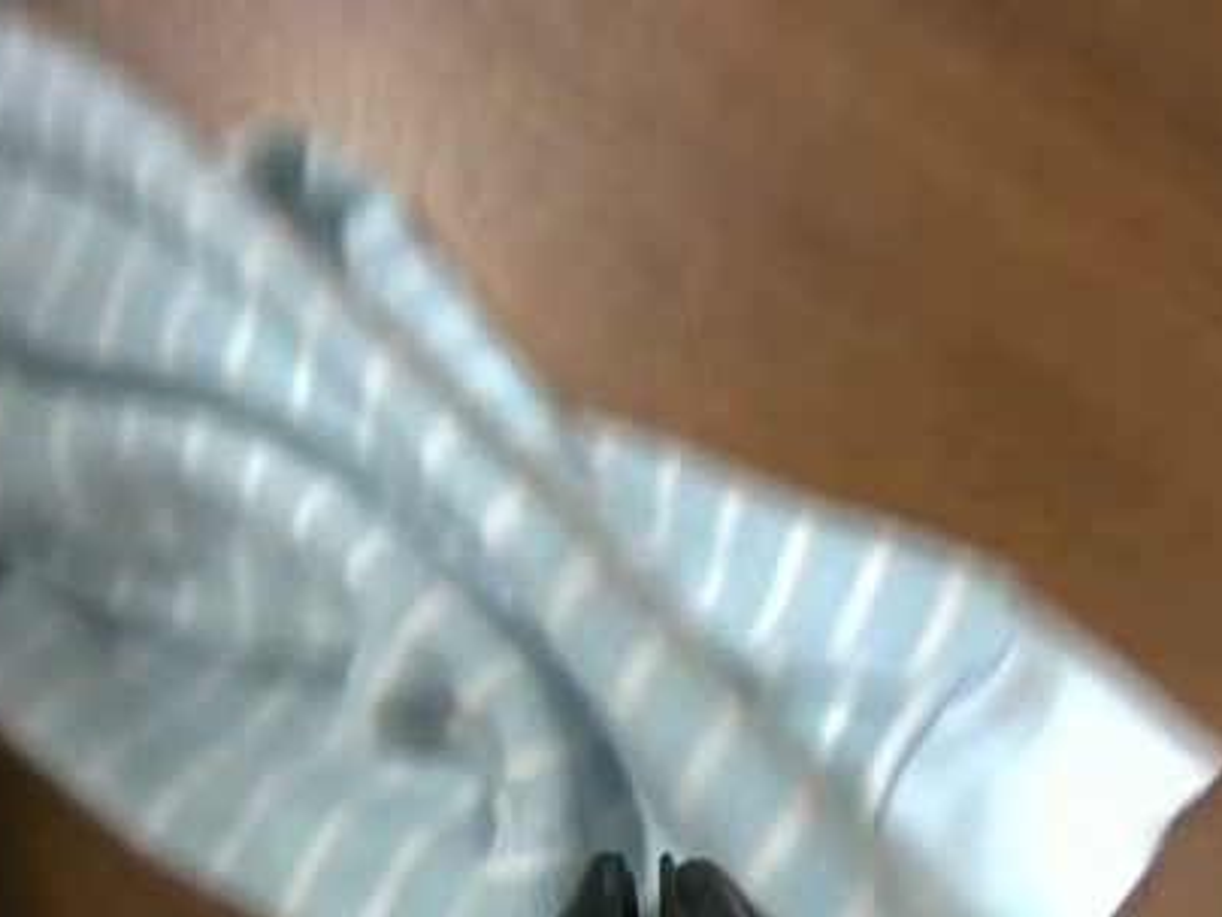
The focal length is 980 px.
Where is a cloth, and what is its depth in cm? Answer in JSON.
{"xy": [167, 488], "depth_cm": 13.4}
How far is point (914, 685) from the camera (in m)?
0.128
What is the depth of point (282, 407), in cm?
13.7
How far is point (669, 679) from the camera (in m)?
0.126
